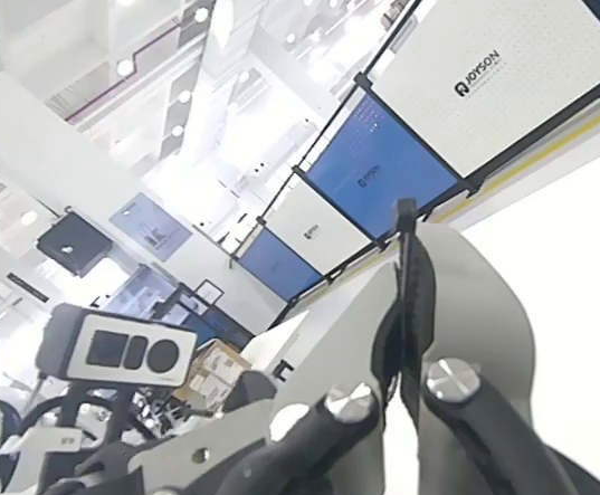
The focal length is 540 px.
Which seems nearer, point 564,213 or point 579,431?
point 579,431

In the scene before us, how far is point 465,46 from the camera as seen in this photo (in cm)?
262.8

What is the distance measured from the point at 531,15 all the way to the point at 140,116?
6917 mm

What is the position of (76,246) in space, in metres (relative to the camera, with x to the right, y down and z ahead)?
(-2.166, 0.002, 5.843)

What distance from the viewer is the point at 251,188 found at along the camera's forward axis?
8.140m

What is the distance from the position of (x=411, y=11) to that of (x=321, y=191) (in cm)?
179.8

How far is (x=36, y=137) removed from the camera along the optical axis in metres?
5.876

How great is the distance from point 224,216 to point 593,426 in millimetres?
7868

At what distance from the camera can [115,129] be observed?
26.854ft

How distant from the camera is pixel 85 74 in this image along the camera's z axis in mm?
7817

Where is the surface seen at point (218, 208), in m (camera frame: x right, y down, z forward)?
(-1.028, -0.580, 8.031)

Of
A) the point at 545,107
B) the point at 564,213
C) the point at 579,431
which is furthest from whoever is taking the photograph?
the point at 545,107

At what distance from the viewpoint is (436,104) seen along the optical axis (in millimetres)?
3018

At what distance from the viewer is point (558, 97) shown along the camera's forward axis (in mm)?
2505

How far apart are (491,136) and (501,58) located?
1.717 ft

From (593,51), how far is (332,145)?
1.924 m

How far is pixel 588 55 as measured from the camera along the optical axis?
2254 mm

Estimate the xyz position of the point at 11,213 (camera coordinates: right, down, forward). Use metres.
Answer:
(-3.606, -0.422, 7.662)

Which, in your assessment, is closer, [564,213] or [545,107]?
[564,213]

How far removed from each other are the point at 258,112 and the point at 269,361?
692.0cm

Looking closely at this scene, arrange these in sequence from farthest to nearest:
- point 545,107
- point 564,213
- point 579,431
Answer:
1. point 545,107
2. point 564,213
3. point 579,431

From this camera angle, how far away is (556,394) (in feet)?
1.025
